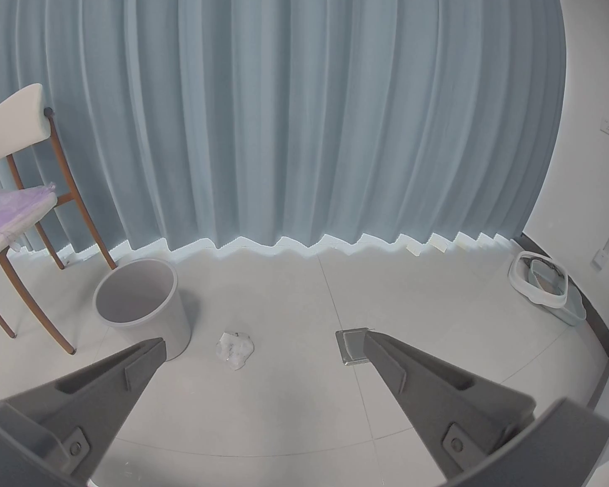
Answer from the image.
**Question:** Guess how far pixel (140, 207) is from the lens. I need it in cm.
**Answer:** 75.6 centimetres

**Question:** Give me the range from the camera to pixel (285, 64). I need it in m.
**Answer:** 0.565 metres

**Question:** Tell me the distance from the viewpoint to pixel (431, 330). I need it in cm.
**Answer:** 69.0 centimetres

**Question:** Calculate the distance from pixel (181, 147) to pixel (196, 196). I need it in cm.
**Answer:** 21.4 centimetres

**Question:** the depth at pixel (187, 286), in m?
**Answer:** 0.741 metres

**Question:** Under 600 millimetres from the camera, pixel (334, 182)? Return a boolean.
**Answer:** false

